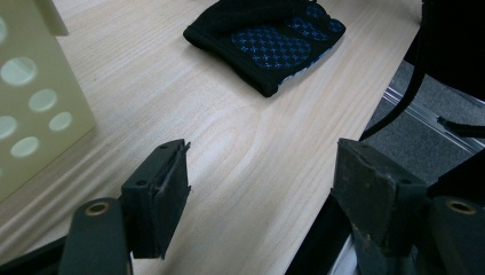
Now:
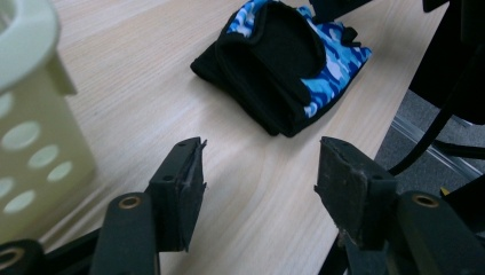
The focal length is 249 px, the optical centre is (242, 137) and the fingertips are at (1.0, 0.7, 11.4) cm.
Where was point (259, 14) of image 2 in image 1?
out of view
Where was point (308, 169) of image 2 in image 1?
[303, 126]
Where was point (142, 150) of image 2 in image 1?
[139, 112]
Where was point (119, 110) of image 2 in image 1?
[117, 76]
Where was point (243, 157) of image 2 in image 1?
[238, 116]
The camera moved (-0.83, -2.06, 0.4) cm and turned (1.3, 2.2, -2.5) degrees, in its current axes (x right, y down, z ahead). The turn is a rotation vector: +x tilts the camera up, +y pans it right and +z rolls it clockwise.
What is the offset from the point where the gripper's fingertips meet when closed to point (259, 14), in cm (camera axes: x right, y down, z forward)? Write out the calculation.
Match in image 1: out of view, so can't triangulate
Estimated depth ≈ 15.0 cm
Right of the camera = (x - centre x) × depth / focal length = (259 - 242) × 15.0 / 249 = 1.0 cm
Down from the camera = (y - centre y) × depth / focal length = (14 - 137) × 15.0 / 249 = -7.4 cm
Offset = (right, down, depth) - fingertips = (1.0, -7.4, 15.0) - (1.0, 0.7, 11.4) = (0.0, -8.1, 3.6) cm
Between the fingers? no
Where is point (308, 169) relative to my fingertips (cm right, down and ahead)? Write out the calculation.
Match in image 1: (303, 126)
Lens distortion: small
With the camera's turn undone = (303, 126) rotated by (-1.3, -2.2, 2.5) degrees = (293, 134)
Disparity in y = 134 - 169 = -35 px
Pixels from centre = 134 - 137 = -3 px
Depth = (focal length × move down - pixels from centre × move ahead) / disparity = (249 × (-2.06) - (-3) × 0.4) / (-35) = (-512.94 - (-1.2)) / (-35) = -511.74 / (-35) = 14.6 cm
Right of the camera = (x - centre x) × depth / focal length = (308 - 242) × 14.6 / 249 = 3.9 cm
Down from the camera = (y - centre y) × depth / focal length = (169 - 137) × 14.6 / 249 = 1.9 cm
Offset = (right, down, depth) - fingertips = (3.9, 1.9, 14.6) - (1.0, 0.7, 11.4) = (2.9, 1.2, 3.2) cm
Between the fingers? no
